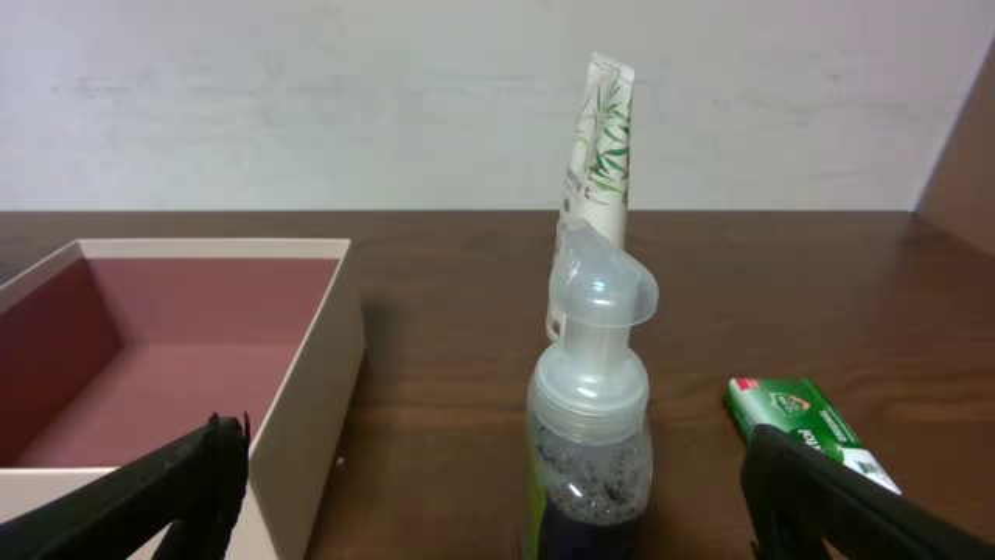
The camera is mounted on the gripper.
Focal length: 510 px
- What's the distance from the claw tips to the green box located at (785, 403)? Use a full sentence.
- From the end effector fingertips to the green box it is 27.4 cm.
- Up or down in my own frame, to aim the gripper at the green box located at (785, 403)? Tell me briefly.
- It's down in the gripper's frame.
